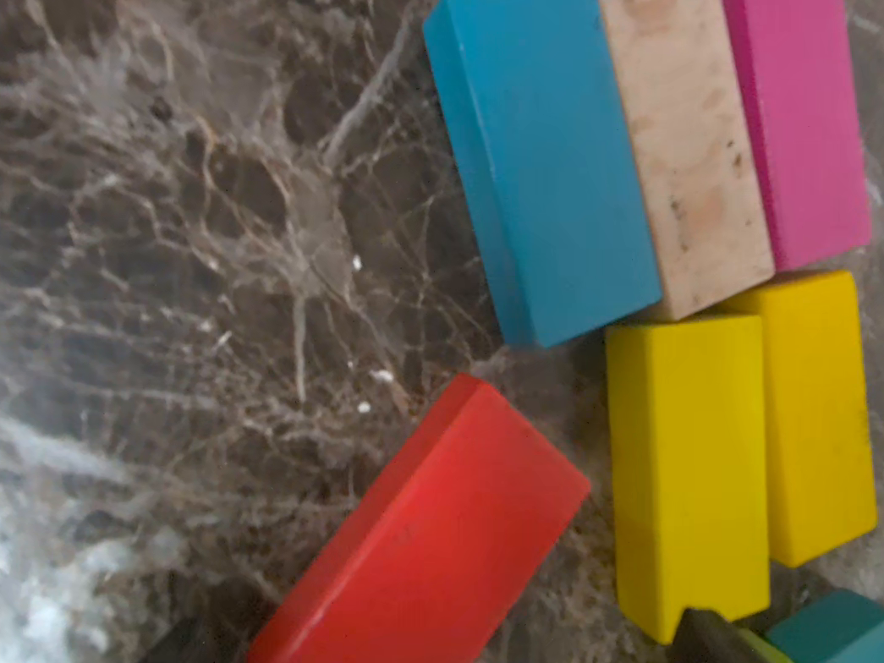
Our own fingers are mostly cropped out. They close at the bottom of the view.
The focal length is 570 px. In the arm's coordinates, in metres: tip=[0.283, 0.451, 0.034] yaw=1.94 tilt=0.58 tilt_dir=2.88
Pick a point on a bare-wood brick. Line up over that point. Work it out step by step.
Bare-wood brick: pixel (685, 140)
Where the gripper would land: (449, 638)
Error right in the image ≈ 0.048 m
Error up in the image ≈ 0.083 m
Image right, in the arm's axes = (cos(yaw), sin(yaw)) = (cos(1.94), sin(1.94)) = (-0.361, 0.933)
Image up, in the arm's axes = (-sin(yaw), cos(yaw)) = (-0.933, -0.361)
Move = error right × image right + error up × image up = 0.048 × (-0.361, 0.933) + 0.083 × (-0.933, -0.361) = (-0.095, 0.015) m
Goal = tip + move = (0.283, 0.451) + (-0.095, 0.015) = (0.188, 0.466) m
Length of the move = √((-0.095)² + 0.015²) = 0.096 m
Lined up to begin with (within 0.02 m)? 0.096 ≥ 0.02, so no
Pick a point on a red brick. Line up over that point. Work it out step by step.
Red brick: pixel (416, 579)
Where the gripper would land: (449, 638)
Error right in the image ≈ -0.007 m
Error up in the image ≈ 0.010 m
Image right, in the arm's axes = (cos(yaw), sin(yaw)) = (cos(1.94), sin(1.94)) = (-0.361, 0.933)
Image up, in the arm's axes = (-sin(yaw), cos(yaw)) = (-0.933, -0.361)
Move = error right × image right + error up × image up = -0.007 × (-0.361, 0.933) + 0.010 × (-0.933, -0.361) = (-0.007, -0.010) m
Goal = tip + move = (0.283, 0.451) + (-0.007, -0.010) = (0.276, 0.441) m
Length of the move = √((-0.007)² + (-0.010)²) = 0.012 m
Lined up to begin with (within 0.02 m)? 0.012 < 0.02, so yes
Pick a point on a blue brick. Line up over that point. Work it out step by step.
Blue brick: pixel (543, 160)
Where the gripper would land: (449, 638)
Error right in the image ≈ 0.017 m
Error up in the image ≈ 0.077 m
Image right, in the arm's axes = (cos(yaw), sin(yaw)) = (cos(1.94), sin(1.94)) = (-0.361, 0.933)
Image up, in the arm's axes = (-sin(yaw), cos(yaw)) = (-0.933, -0.361)
Move = error right × image right + error up × image up = 0.017 × (-0.361, 0.933) + 0.077 × (-0.933, -0.361) = (-0.078, -0.012) m
Goal = tip + move = (0.283, 0.451) + (-0.078, -0.012) = (0.205, 0.439) m
Length of the move = √((-0.078)² + (-0.012)²) = 0.079 m
Lined up to begin with (within 0.02 m)? 0.079 ≥ 0.02, so no
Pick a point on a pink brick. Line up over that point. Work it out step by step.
Pink brick: pixel (795, 105)
Where the gripper would land: (449, 638)
Error right in the image ≈ 0.077 m
Error up in the image ≈ 0.094 m
Image right, in the arm's axes = (cos(yaw), sin(yaw)) = (cos(1.94), sin(1.94)) = (-0.361, 0.933)
Image up, in the arm's axes = (-sin(yaw), cos(yaw)) = (-0.933, -0.361)
Move = error right × image right + error up × image up = 0.077 × (-0.361, 0.933) + 0.094 × (-0.933, -0.361) = (-0.115, 0.038) m
Goal = tip + move = (0.283, 0.451) + (-0.115, 0.038) = (0.168, 0.489) m
Length of the move = √((-0.115)² + 0.038²) = 0.121 m
Lined up to begin with (within 0.02 m)? 0.121 ≥ 0.02, so no
